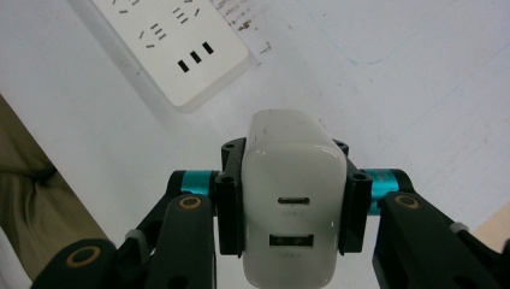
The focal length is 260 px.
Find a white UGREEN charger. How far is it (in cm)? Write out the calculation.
Location: (295, 163)
Edge pixels: (243, 199), (342, 199)
Apparent size = 342 - 243 = 99 px
Physical size: about 2.9 cm
Distance from the camera = focal length * physical size / apparent size = 260 * 2.9 / 99 = 7.6 cm
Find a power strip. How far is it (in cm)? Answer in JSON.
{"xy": [181, 40], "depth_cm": 24.0}
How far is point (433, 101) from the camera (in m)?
0.271
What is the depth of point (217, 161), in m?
0.261
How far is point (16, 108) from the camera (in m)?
0.260
